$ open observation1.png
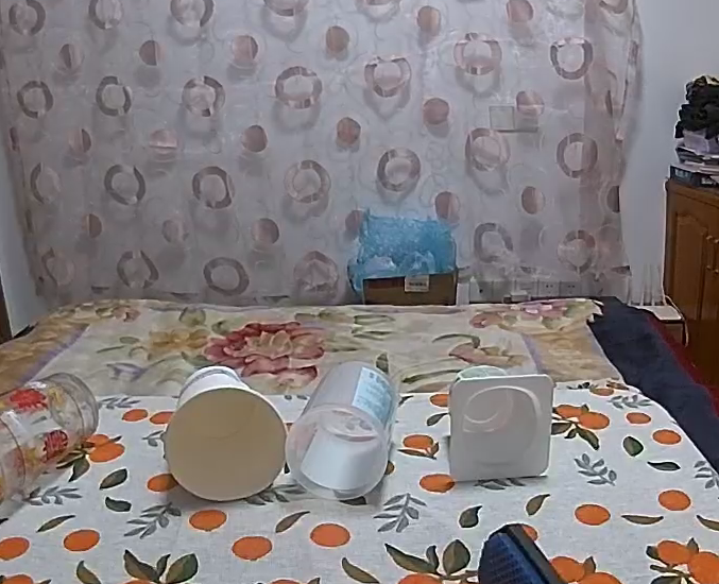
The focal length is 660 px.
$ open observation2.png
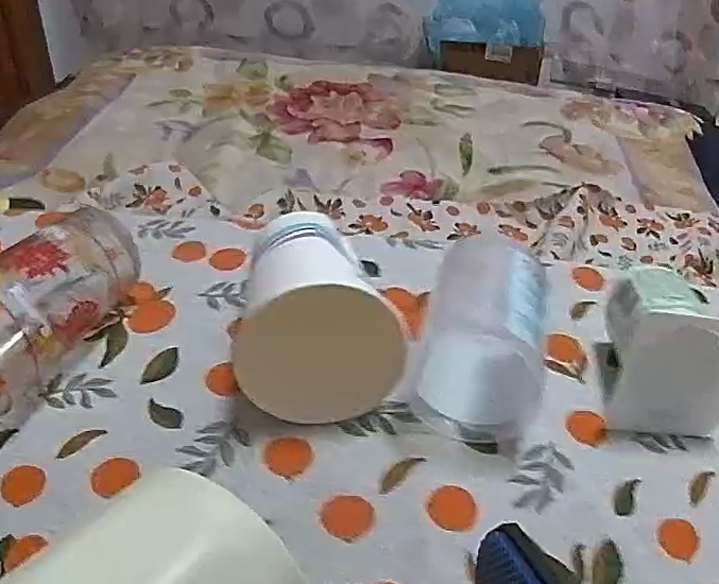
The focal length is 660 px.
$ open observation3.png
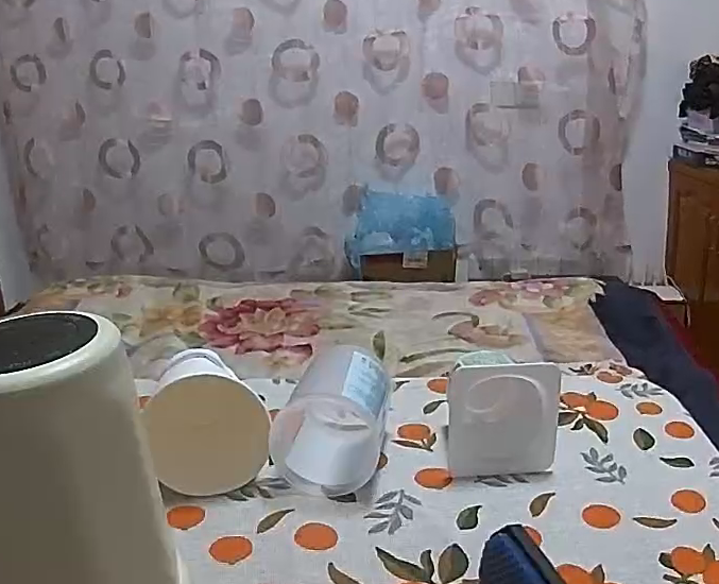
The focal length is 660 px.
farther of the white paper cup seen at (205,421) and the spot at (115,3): the spot at (115,3)
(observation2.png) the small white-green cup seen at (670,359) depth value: 0.26 m
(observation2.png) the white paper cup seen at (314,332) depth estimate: 0.25 m
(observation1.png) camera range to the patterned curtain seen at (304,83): 2.15 m
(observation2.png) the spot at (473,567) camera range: 0.23 m
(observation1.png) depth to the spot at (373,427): 0.36 m
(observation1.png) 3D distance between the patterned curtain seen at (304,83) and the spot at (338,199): 0.41 m
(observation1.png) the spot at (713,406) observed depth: 1.03 m
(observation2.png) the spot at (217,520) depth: 0.16 m
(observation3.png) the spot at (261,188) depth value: 2.21 m
